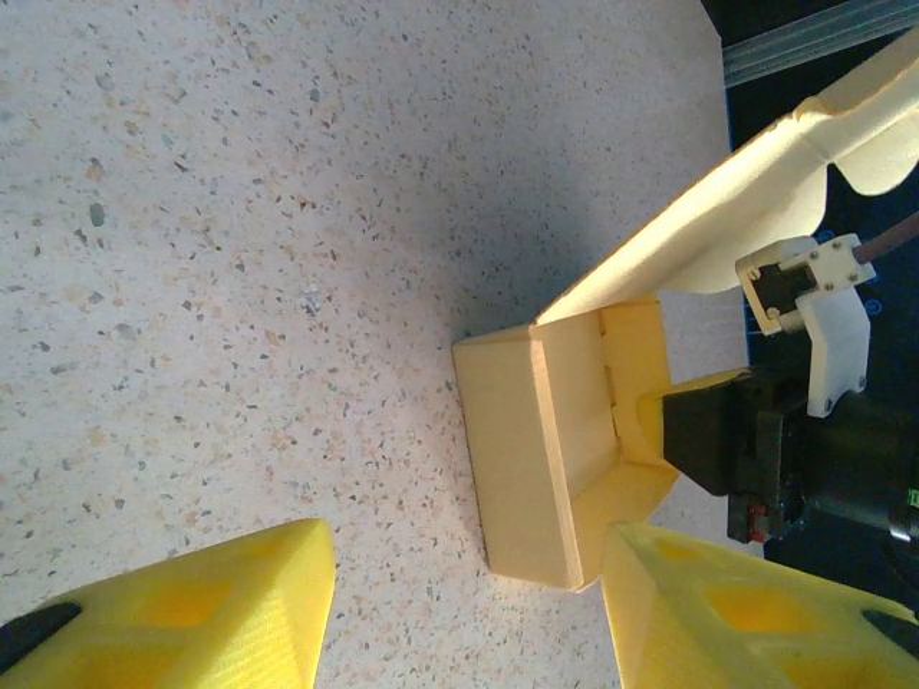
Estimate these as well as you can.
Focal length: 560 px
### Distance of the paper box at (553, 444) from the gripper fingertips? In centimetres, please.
12.1 cm.

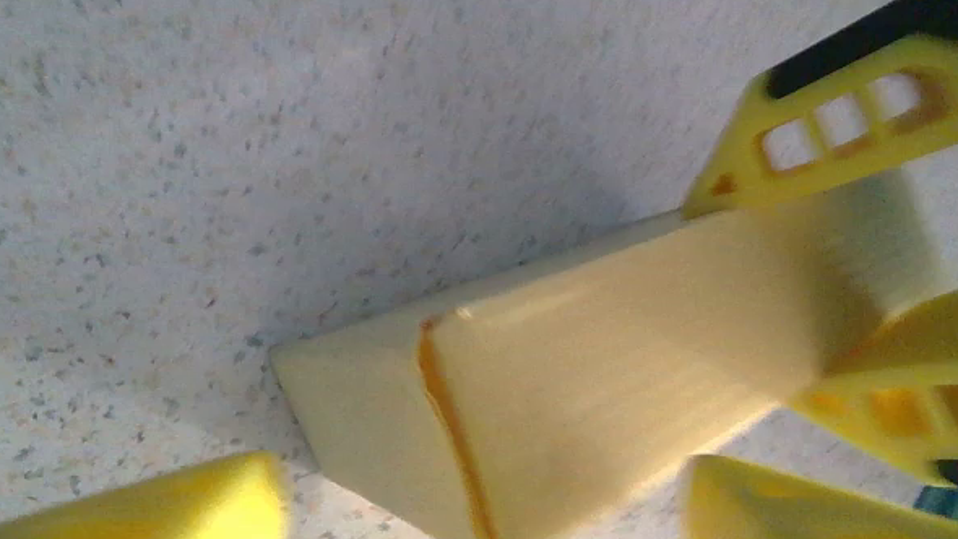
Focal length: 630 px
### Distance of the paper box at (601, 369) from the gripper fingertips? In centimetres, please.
2.9 cm.

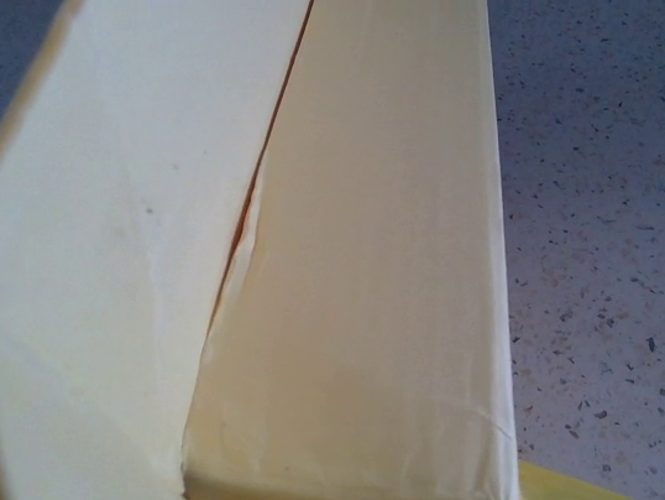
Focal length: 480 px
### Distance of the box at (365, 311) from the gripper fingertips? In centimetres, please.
3.5 cm.

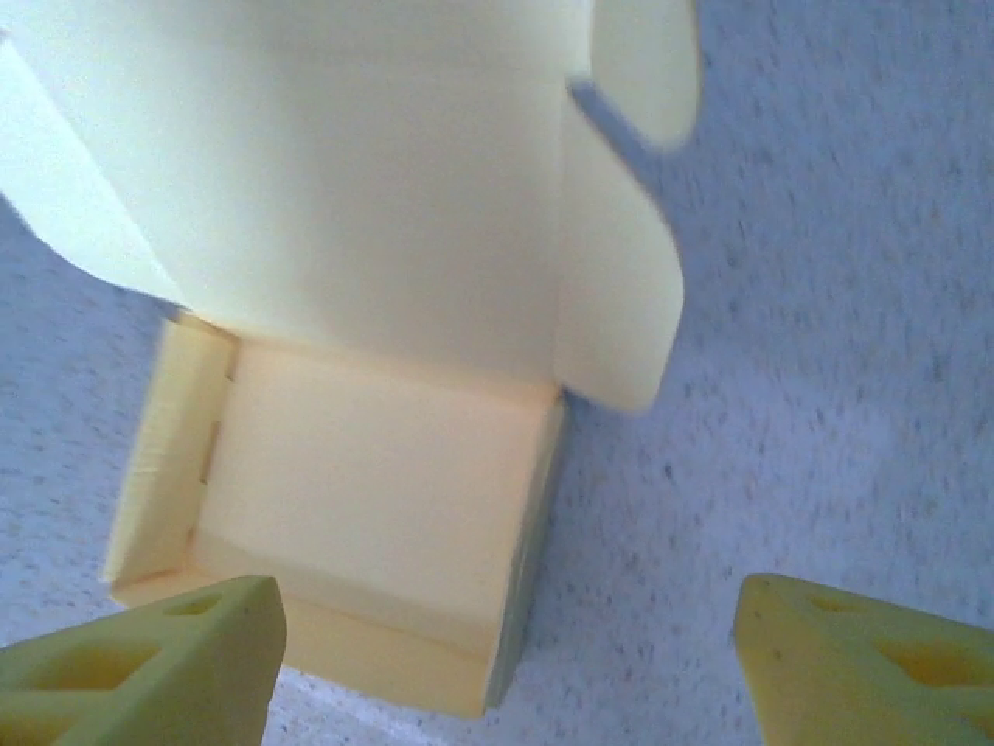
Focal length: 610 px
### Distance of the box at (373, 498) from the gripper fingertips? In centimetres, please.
16.1 cm.

